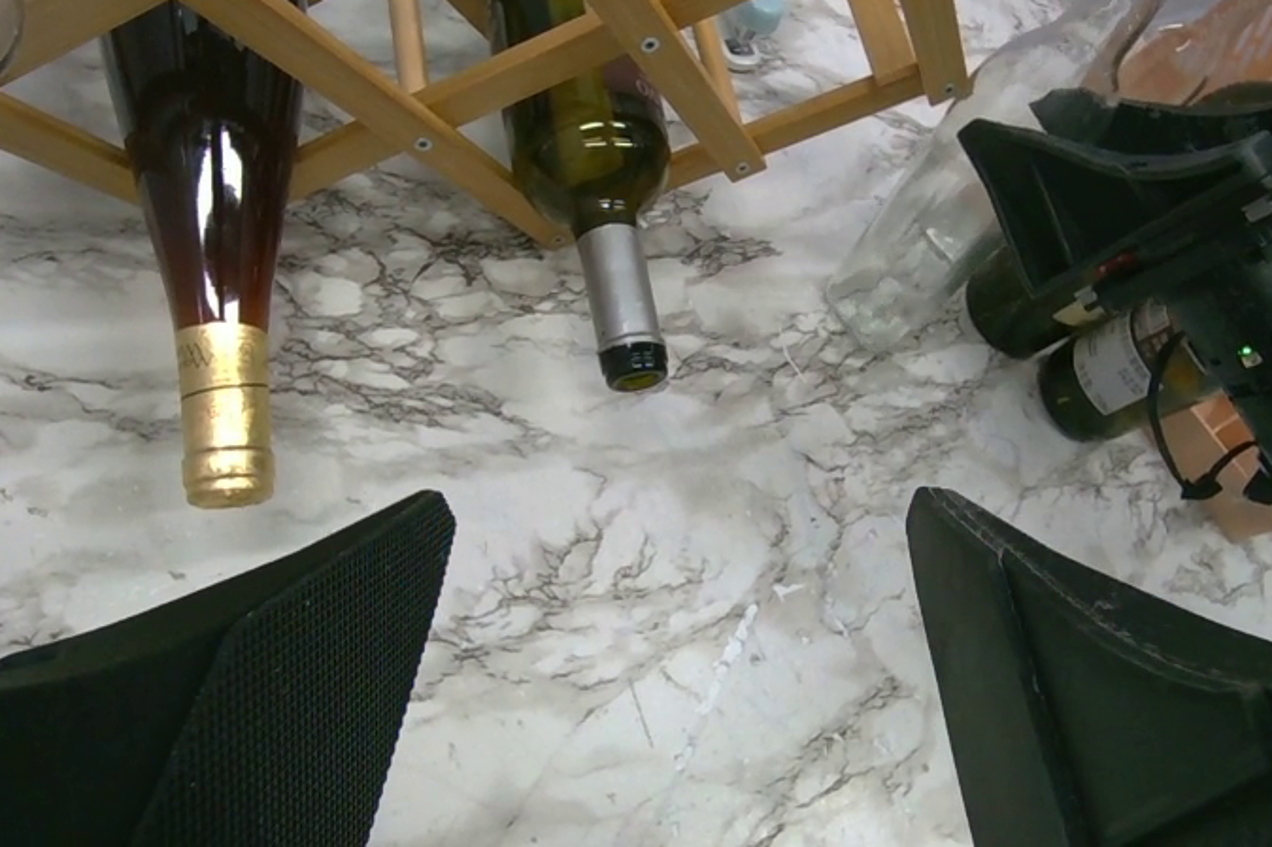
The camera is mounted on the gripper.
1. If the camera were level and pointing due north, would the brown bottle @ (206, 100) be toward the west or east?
west
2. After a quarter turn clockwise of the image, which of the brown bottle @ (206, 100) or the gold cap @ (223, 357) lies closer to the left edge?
the gold cap
